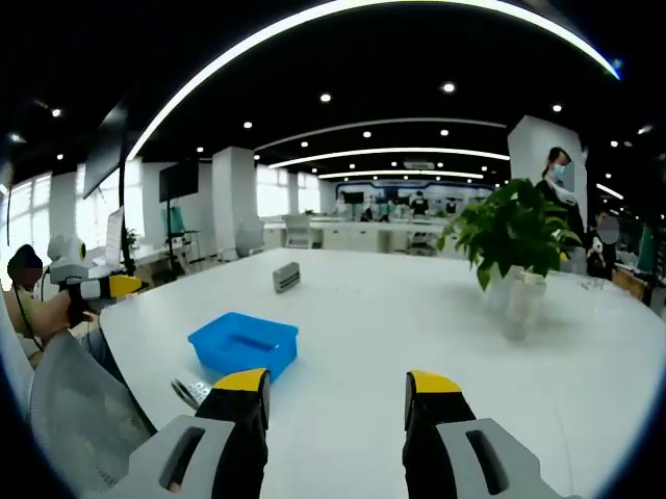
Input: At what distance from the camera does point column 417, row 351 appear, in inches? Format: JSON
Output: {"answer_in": 13.9}
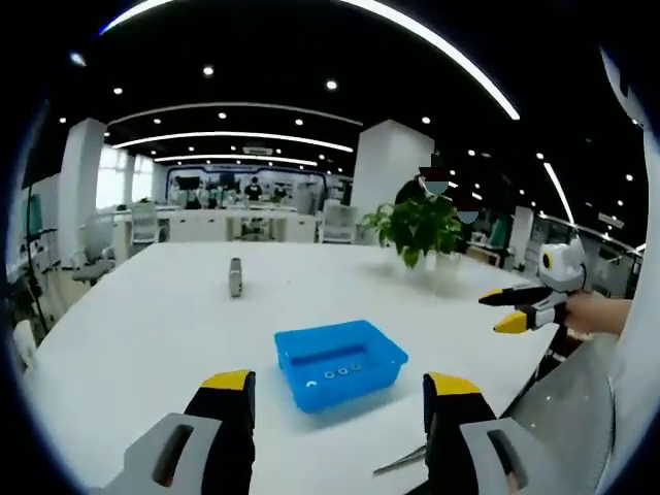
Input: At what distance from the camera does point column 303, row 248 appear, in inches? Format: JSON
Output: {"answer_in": 43.1}
